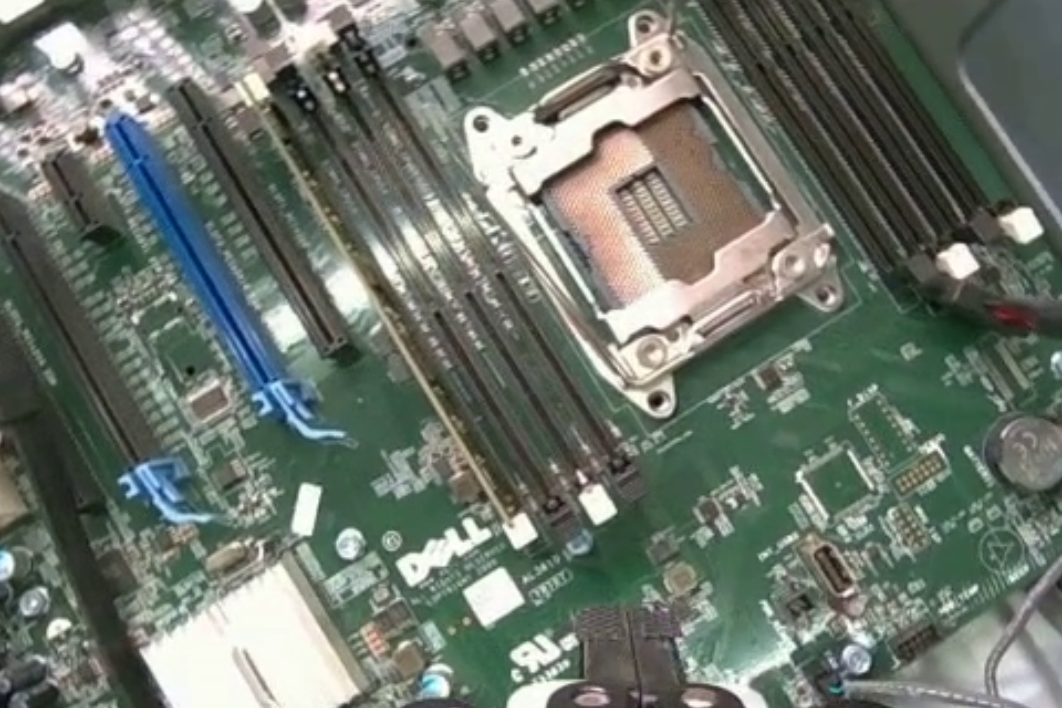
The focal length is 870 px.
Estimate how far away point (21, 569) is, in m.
0.235
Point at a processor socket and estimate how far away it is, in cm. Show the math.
Position in the image: (658, 215)
Opposite edges: (572, 79), (734, 331)
Size in the image = sqrt((734 - 572)^2 + (331 - 79)^2) = 300 px
Real size: about 8.4 cm
Distance from the camera = focal length * real size / size in the image = 870 * 8.4 / 300 = 24.4 cm
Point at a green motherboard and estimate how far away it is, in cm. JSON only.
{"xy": [815, 507], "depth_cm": 24.0}
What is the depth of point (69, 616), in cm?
23.9
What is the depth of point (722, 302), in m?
0.241
